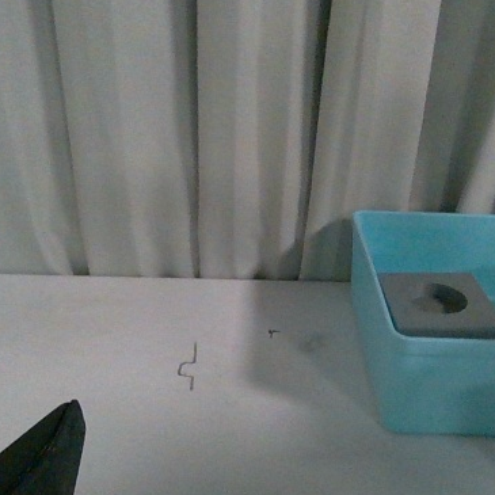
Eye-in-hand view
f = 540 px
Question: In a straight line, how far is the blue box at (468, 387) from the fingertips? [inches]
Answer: 13.7 in

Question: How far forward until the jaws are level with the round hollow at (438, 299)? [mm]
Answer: 347 mm

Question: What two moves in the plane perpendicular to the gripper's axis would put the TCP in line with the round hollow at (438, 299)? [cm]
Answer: right 16.9 cm, then down 18.1 cm

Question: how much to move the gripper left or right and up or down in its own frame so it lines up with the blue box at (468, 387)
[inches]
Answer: right 6.3 in, then down 7.7 in

